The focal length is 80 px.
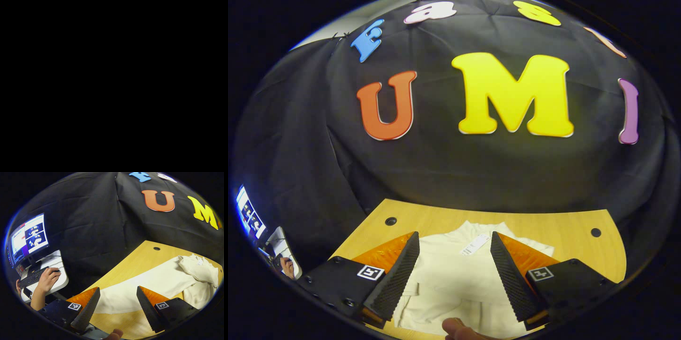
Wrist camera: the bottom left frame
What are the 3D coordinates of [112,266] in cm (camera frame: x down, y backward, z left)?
(14.7, -92.2, -0.6)

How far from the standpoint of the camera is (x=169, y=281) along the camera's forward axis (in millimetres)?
208

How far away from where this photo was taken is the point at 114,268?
13.55 inches

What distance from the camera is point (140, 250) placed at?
48.0 cm

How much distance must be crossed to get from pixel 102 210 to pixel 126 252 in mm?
605

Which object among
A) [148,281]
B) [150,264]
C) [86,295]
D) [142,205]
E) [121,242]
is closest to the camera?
[86,295]

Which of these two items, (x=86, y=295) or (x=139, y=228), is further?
(x=139, y=228)

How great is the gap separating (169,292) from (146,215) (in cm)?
67.2

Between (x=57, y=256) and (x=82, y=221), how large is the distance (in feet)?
1.42

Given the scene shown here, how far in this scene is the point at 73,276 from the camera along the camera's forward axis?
83.6 centimetres

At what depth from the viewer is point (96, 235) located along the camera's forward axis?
0.71 m

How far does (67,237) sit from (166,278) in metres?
0.85

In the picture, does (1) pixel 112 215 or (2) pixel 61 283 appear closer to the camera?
(2) pixel 61 283

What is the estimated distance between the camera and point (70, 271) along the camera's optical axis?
0.80 m

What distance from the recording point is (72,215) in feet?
1.82

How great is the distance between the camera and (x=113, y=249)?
0.83 metres

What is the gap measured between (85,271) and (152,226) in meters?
0.89

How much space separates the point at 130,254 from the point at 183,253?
41.8cm

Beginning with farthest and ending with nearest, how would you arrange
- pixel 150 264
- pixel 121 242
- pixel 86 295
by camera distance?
pixel 121 242
pixel 150 264
pixel 86 295

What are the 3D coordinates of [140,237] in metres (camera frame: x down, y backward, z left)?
(-0.212, -0.702, -0.285)

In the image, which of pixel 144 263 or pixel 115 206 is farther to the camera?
pixel 115 206

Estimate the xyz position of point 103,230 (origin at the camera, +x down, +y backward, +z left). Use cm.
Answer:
(-28.4, -70.6, 9.4)

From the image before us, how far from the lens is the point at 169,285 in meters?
0.19
